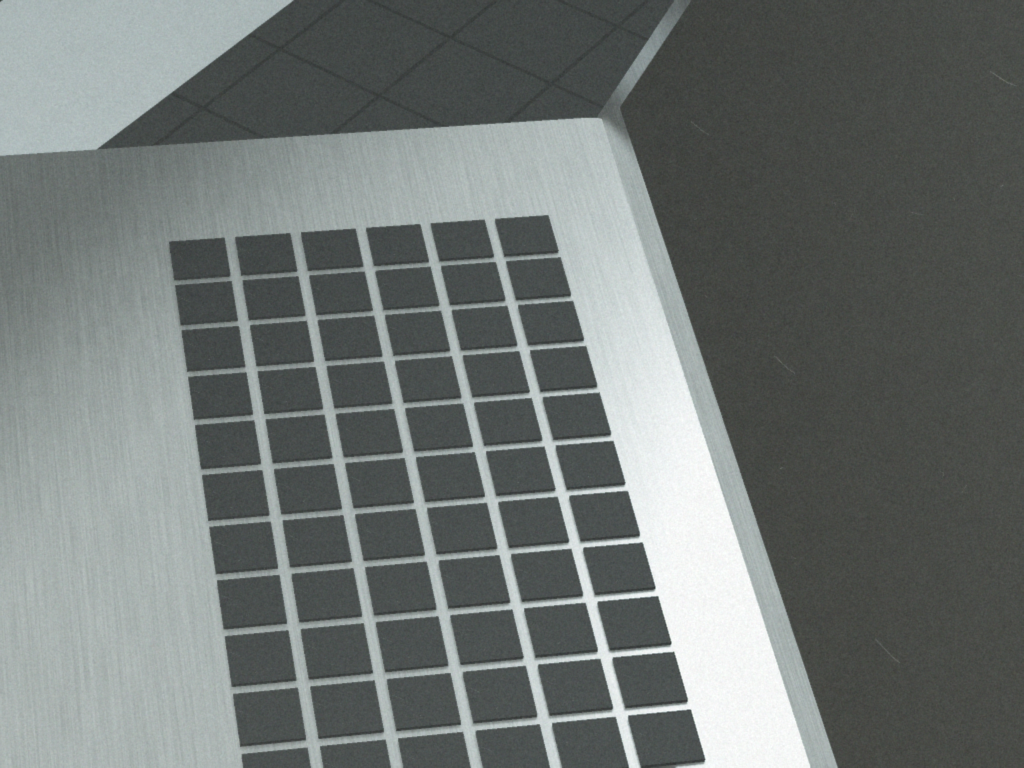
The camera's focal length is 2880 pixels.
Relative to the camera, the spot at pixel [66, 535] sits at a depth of 74.1 centimetres.
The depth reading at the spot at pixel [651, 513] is 75.9 centimetres.
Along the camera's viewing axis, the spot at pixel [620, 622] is 72.9 centimetres out.
